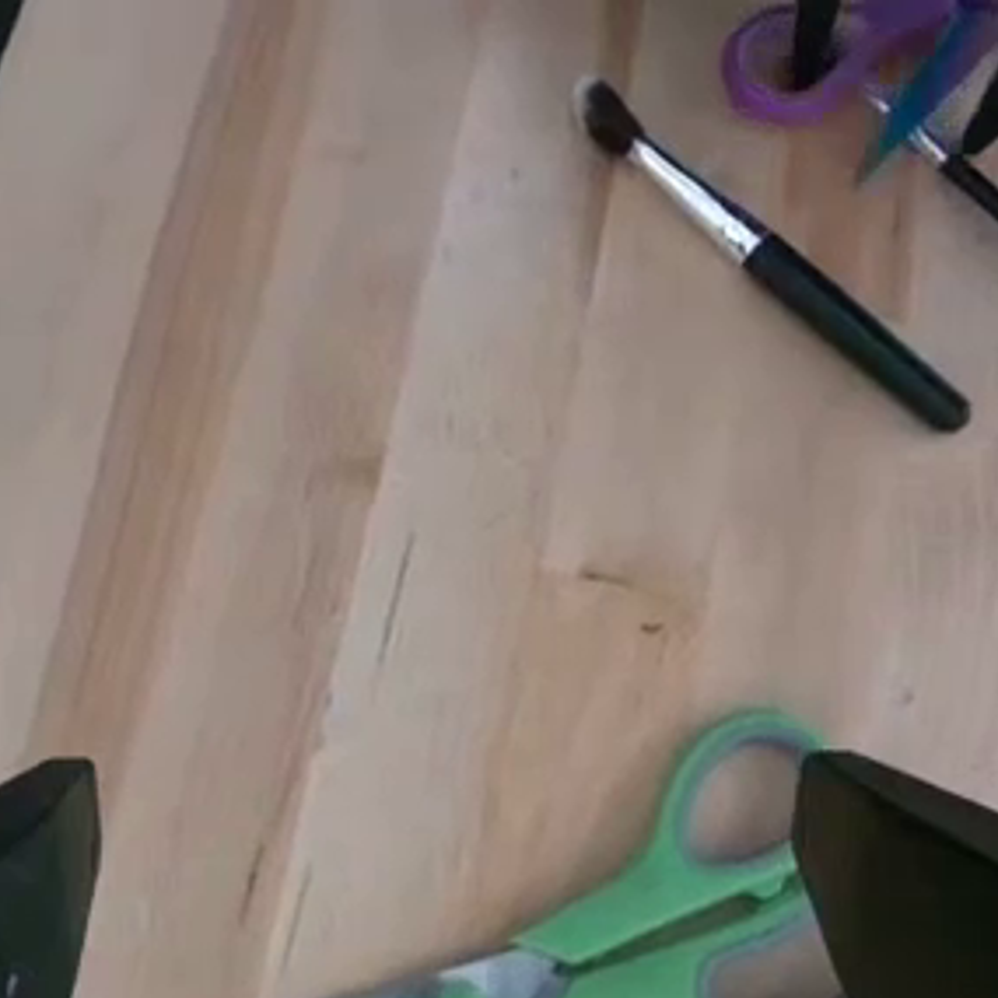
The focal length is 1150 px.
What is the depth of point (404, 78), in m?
0.34
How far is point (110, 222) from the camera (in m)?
0.32
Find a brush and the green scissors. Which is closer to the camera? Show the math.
Brush: at (807, 292), depth ~ 30.6 cm
Green scissors: at (541, 985), depth ~ 25.9 cm
Compare the depths: 25.9 < 30.6
Closer: green scissors
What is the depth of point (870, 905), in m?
0.10
